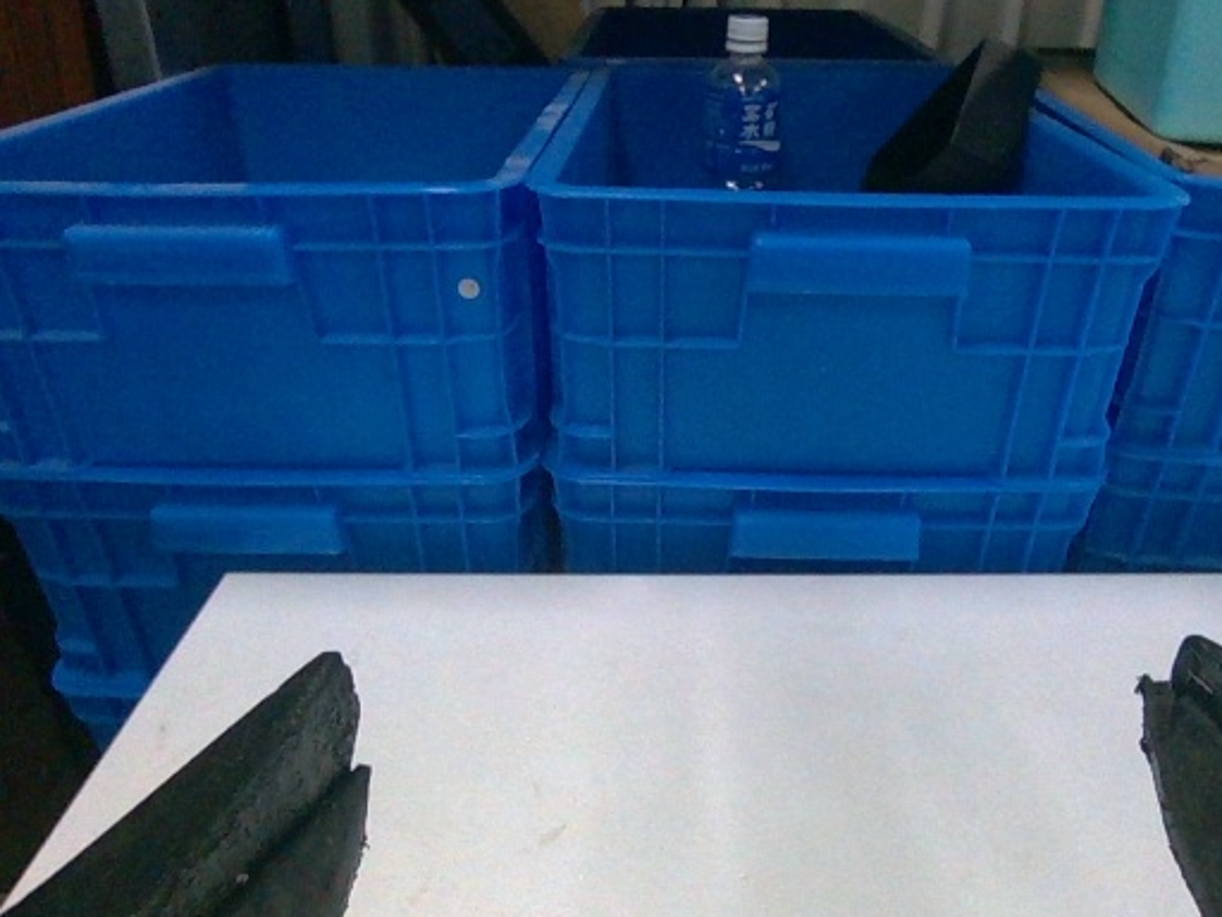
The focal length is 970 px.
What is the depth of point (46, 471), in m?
0.516
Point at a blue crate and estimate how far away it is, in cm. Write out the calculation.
Location: (807, 328)
Endpoints: (548, 263), (1149, 274)
Apparent span = √((1149 - 548)² + (274 - 263)²) = 601 px
Physical span ≈ 29.4 cm
Distance = focal length × physical span / apparent span = 970 × 29.4 / 601 = 47.5 cm
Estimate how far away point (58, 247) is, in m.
0.454
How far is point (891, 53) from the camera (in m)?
1.004
